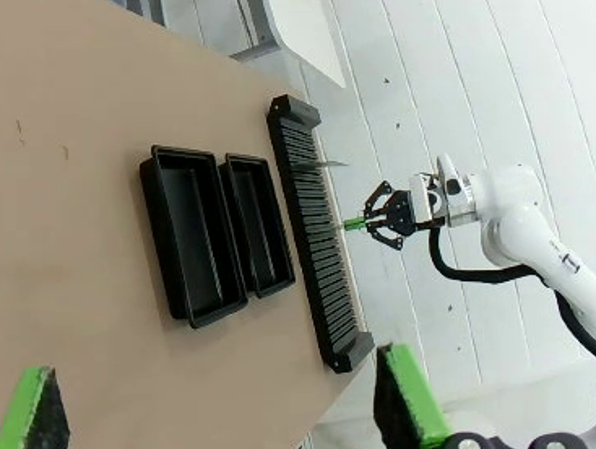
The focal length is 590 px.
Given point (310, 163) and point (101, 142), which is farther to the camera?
point (310, 163)

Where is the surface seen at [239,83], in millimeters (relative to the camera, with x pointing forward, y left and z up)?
(898, 90, 220)

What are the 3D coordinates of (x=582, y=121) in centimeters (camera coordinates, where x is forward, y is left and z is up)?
(185.1, -99.0, 33.8)

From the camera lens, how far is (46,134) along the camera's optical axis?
460 mm

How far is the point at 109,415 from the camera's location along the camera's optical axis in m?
0.456

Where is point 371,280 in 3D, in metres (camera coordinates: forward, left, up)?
(2.144, -0.270, -0.206)

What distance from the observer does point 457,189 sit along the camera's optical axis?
0.961 meters

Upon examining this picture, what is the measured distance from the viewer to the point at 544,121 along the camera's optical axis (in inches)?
74.88

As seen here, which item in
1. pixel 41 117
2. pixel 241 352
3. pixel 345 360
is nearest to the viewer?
pixel 41 117

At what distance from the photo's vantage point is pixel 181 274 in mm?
578

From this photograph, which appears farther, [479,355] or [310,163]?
[479,355]

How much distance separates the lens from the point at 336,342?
3.196 feet

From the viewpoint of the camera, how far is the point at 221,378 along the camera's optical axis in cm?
64.3

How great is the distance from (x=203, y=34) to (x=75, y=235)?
6.858 feet

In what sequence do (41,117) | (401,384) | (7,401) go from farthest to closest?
(41,117)
(7,401)
(401,384)

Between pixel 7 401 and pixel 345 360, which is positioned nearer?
pixel 7 401

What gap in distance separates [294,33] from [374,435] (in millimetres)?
1523

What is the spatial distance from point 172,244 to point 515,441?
1.827 meters

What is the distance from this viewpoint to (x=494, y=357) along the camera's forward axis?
2002mm

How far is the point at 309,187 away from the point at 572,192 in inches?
49.03

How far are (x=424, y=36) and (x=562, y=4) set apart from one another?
0.536 metres

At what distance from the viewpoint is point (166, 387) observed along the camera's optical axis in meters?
0.542

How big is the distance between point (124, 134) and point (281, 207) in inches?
15.75
